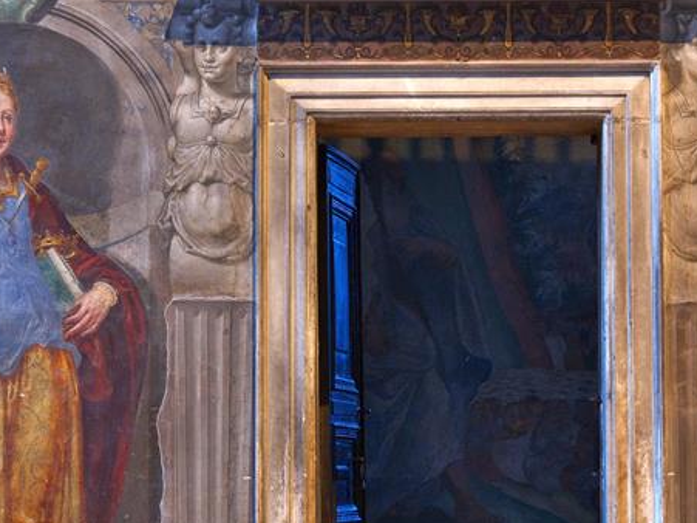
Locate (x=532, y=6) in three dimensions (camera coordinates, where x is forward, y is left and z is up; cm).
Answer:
(771, -73, 102)

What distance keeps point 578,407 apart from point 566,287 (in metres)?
0.87

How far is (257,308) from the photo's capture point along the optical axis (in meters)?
7.75

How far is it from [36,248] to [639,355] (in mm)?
2445

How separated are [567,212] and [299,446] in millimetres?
6499

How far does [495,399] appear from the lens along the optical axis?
13839mm

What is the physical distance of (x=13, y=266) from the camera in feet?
25.9

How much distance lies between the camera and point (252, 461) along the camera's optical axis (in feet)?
25.4

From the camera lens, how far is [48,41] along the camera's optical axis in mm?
7934

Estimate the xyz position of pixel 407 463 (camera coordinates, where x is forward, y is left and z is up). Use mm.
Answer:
(13854, -419, -1434)

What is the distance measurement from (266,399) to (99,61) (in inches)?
60.2

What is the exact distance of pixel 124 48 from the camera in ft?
25.9

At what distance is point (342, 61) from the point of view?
7780mm

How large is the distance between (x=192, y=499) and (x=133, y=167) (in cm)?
134

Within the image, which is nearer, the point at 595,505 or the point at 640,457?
the point at 640,457

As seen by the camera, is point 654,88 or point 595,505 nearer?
point 654,88

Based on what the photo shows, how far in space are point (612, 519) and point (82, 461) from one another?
2.11 meters

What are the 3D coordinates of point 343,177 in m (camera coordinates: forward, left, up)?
(8.68, 0.02, 0.38)

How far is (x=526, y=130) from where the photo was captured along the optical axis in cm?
799

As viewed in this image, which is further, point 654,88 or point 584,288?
point 584,288

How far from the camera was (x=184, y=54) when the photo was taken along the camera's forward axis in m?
7.86
